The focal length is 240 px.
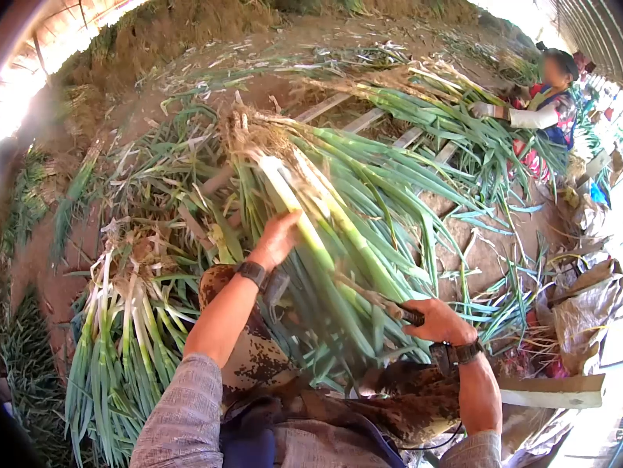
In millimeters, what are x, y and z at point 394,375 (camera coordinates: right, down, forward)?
(236, 415, 579)

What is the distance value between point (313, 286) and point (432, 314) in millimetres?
289

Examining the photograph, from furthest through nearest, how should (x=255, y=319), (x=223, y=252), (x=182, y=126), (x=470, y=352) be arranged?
(x=182, y=126)
(x=223, y=252)
(x=255, y=319)
(x=470, y=352)

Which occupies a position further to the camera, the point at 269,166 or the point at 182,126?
the point at 182,126

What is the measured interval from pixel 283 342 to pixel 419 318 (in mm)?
354

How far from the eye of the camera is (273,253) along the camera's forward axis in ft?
1.572

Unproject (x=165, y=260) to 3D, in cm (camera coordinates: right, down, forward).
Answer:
(-57.9, 10.1, 81.3)

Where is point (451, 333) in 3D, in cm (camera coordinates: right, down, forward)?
(24.5, 17.6, 34.3)

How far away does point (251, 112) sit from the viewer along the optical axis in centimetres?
81.1

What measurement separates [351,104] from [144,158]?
1330 mm

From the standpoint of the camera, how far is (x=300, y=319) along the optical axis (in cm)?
59.9

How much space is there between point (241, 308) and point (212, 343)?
9.3 cm

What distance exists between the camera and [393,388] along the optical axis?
1.756ft

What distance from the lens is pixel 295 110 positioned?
132.3 centimetres

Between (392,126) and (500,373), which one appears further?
(392,126)

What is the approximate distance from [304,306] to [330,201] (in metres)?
0.269

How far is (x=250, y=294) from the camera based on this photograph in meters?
0.431

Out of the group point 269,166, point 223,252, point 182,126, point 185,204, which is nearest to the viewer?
point 269,166

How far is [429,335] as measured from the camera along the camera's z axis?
0.365m

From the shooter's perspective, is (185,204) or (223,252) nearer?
(223,252)

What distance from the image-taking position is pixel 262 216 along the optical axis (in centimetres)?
64.8

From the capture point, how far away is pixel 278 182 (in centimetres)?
53.9

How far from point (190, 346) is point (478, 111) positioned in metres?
1.313
